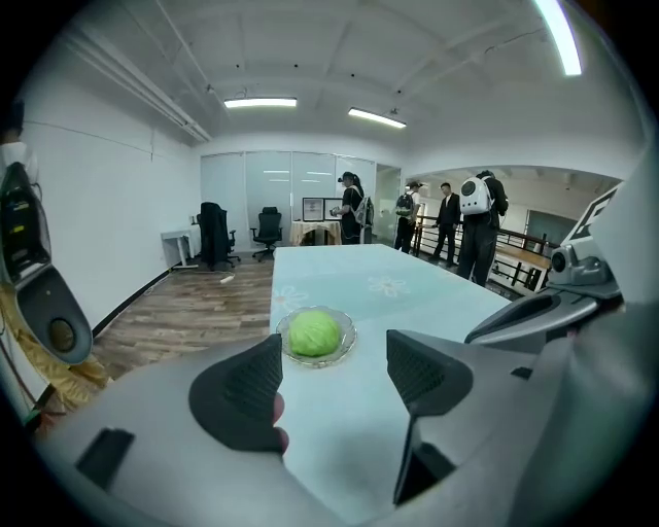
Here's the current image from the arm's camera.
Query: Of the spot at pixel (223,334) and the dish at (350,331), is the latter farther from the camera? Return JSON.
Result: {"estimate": false}
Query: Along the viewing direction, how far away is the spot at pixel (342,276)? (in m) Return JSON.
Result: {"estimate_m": 0.605}
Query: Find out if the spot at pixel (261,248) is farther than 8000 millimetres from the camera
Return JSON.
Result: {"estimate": false}
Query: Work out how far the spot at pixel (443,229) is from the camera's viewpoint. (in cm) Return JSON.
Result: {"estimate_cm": 293.7}
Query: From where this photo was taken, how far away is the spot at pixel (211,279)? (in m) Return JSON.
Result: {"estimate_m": 2.036}
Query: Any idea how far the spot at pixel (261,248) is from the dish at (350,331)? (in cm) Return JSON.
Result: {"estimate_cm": 374.3}
